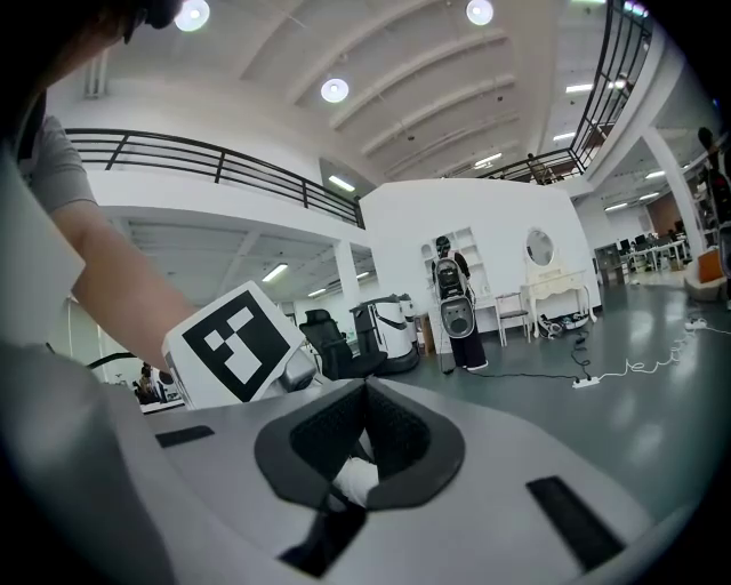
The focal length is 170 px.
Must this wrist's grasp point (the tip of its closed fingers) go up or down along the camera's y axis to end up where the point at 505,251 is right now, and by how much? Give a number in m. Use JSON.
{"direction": "up", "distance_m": 0.742}

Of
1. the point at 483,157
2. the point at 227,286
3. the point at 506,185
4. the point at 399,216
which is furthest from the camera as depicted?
the point at 483,157

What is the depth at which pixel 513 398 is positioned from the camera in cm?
96.1

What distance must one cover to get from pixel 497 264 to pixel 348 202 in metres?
3.411

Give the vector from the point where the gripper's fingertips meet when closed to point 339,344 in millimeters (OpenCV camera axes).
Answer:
(-221, 352, 1286)

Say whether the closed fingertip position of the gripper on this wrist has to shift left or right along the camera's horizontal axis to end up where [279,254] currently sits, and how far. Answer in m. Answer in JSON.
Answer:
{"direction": "left", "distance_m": 1.919}

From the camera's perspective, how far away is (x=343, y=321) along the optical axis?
6.794 m

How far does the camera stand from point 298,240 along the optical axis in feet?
10.509

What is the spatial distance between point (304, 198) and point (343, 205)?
1.179 m

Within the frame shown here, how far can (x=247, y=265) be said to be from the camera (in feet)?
11.530

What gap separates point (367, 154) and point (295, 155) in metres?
3.089

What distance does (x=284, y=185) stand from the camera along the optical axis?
8.390 feet

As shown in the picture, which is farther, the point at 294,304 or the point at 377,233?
the point at 294,304

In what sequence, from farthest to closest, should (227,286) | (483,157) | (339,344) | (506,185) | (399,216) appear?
(483,157) → (227,286) → (399,216) → (506,185) → (339,344)

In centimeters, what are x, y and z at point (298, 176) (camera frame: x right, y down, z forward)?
(-130.1, -226.5, 277.7)

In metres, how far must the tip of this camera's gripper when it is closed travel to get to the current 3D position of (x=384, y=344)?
2.188

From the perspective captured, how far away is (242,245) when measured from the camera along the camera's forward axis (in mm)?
2531

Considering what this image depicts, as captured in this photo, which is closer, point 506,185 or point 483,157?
point 506,185

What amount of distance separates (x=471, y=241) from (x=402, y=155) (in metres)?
5.047

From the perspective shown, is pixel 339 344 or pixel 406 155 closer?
pixel 339 344

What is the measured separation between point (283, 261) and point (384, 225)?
2478mm

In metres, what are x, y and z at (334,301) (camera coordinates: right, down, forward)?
(-1.386, 0.226, 7.131)

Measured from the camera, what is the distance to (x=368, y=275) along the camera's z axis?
618.3cm

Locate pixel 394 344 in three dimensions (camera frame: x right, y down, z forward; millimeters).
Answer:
(354, 633, 2178)

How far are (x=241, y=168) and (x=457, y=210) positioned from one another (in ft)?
12.088

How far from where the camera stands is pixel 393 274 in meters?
3.471

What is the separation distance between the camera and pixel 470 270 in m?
2.562
